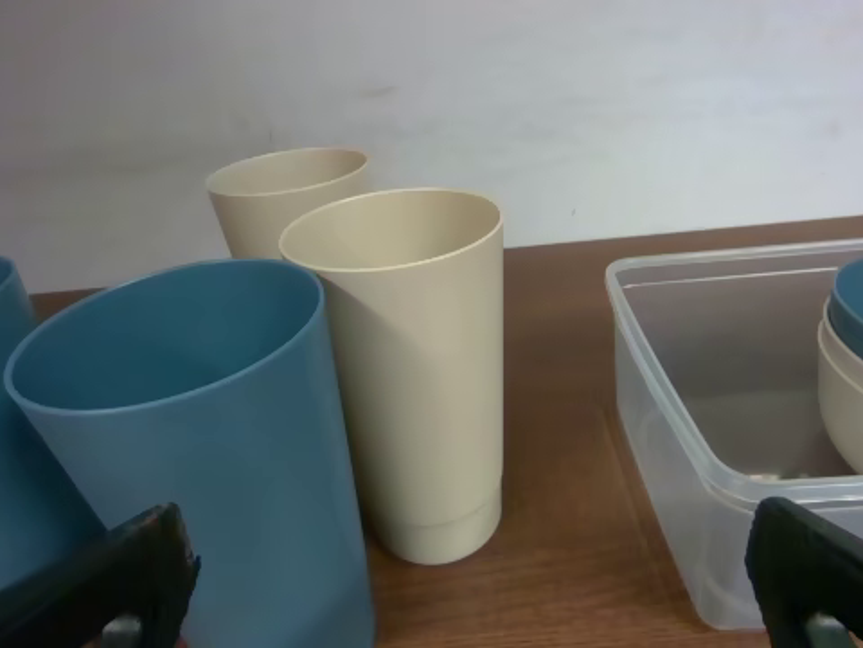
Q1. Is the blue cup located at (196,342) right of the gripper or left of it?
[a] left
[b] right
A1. a

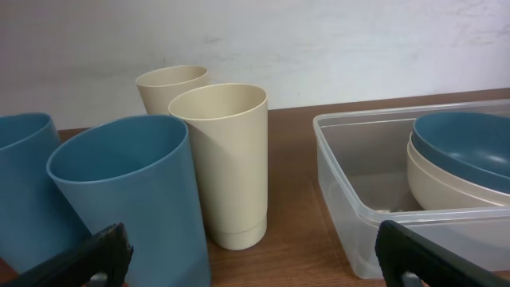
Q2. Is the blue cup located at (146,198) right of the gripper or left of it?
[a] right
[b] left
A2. b

